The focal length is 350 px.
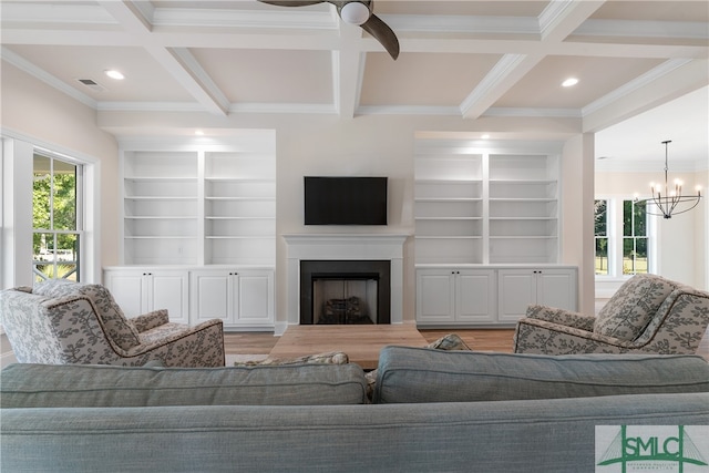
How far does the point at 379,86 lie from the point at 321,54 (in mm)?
836

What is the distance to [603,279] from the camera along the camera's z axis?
6.70 m

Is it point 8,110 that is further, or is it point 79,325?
point 8,110

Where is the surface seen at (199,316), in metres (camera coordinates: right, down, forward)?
(-1.88, 0.97, 4.25)

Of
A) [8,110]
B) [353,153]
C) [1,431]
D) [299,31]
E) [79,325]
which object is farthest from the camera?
[353,153]

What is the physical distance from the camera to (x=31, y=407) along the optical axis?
77 centimetres

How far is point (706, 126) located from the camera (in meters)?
4.63

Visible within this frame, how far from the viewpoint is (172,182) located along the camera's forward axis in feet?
15.7

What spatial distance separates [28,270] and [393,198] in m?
3.67

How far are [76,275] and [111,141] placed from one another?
1676 mm

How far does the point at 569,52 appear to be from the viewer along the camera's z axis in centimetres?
270

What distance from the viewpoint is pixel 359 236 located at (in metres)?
4.12

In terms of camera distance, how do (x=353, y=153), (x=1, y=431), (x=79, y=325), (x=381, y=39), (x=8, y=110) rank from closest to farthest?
1. (x=1, y=431)
2. (x=79, y=325)
3. (x=381, y=39)
4. (x=8, y=110)
5. (x=353, y=153)

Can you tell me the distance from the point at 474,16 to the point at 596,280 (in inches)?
242

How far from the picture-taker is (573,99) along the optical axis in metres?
3.96

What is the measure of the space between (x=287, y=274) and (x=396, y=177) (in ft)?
5.74

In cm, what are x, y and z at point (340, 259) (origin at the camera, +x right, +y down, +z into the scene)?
(-16, 28, 415)

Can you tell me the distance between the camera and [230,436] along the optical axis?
0.65 m

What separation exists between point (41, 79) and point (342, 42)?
2.95 metres

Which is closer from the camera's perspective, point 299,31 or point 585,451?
point 585,451

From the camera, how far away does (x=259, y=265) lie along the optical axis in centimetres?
471

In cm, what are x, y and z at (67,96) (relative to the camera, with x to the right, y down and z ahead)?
(-298, -145, 362)

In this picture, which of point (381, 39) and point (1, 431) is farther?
point (381, 39)
